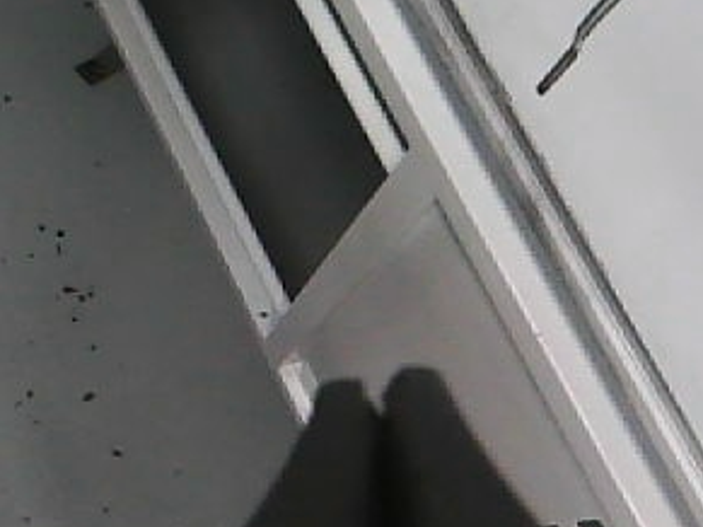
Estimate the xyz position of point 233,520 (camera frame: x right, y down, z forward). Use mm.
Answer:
(-108, 234, 1122)

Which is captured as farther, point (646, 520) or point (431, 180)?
point (431, 180)

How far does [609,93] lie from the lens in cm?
29.5

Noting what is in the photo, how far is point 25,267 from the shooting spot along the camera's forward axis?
1149 mm

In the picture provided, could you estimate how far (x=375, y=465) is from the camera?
0.10 metres

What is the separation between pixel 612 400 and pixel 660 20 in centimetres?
15.2

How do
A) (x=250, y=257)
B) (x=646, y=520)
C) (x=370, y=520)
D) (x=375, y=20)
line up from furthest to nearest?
(x=250, y=257)
(x=375, y=20)
(x=646, y=520)
(x=370, y=520)

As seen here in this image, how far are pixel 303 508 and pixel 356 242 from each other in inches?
16.95

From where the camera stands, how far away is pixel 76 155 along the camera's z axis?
118.9 cm

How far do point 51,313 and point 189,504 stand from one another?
220 mm

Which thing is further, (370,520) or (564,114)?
(564,114)

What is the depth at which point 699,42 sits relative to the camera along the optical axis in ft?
0.84

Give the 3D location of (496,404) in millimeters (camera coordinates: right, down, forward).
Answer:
(57, 55, 473)

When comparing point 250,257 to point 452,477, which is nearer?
point 452,477

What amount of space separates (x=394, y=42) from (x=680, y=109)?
0.15 m

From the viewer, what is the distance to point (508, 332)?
0.42 m

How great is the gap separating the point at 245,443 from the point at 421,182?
0.76m

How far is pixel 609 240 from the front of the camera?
1.065 feet

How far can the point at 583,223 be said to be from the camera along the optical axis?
334 mm

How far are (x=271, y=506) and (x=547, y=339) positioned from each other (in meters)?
0.30

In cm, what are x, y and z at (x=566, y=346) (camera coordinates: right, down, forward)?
(6.9, 2.7, 38.3)

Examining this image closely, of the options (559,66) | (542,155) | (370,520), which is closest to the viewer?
(370,520)

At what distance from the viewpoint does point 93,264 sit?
1.16 meters
